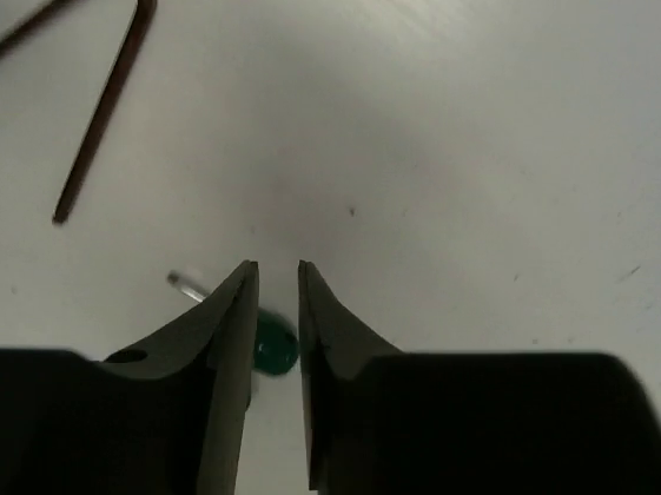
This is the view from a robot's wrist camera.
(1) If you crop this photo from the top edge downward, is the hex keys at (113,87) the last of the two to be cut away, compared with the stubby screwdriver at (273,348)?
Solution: no
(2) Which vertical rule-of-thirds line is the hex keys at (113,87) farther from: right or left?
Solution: right
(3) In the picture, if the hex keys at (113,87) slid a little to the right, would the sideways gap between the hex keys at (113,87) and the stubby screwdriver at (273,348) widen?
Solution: no
